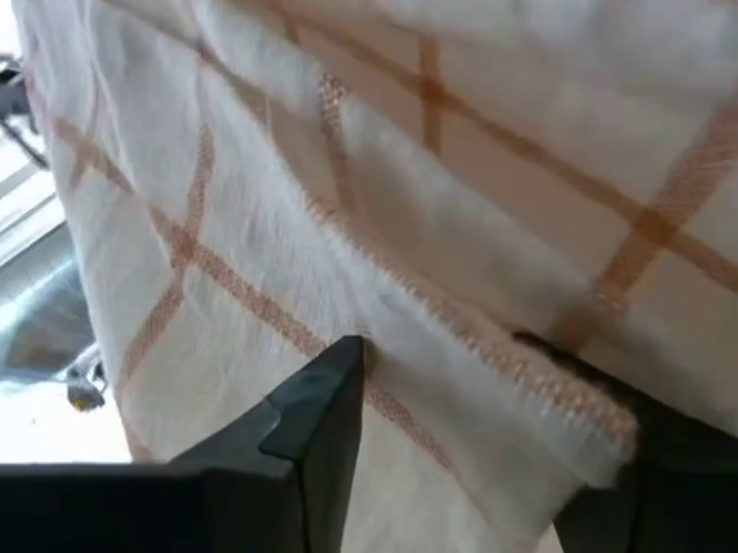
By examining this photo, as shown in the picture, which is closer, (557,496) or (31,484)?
(31,484)

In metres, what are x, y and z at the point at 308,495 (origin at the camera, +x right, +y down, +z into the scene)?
(-0.008, 0.028, 0.065)

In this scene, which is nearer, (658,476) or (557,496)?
(658,476)

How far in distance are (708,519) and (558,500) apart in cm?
3.4

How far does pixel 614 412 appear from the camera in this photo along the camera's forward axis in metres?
0.07

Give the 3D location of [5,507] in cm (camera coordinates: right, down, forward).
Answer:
(-2.5, 1.6, 3.6)

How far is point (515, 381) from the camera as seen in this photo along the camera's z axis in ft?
0.26

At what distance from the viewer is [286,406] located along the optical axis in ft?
0.24

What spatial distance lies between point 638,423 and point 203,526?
0.190 ft

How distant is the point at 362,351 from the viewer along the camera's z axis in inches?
4.24

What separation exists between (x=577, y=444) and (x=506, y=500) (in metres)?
0.02

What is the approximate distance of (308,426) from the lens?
67mm

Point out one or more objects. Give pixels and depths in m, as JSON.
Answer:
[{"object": "stitched hem", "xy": [517, 361], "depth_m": 0.079}]

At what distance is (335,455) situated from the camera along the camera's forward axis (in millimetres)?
82

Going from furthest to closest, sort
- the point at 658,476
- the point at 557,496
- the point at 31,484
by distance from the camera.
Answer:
the point at 557,496
the point at 658,476
the point at 31,484

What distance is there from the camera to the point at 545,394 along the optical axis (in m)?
0.08

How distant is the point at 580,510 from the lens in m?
0.08

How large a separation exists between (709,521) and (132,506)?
55mm
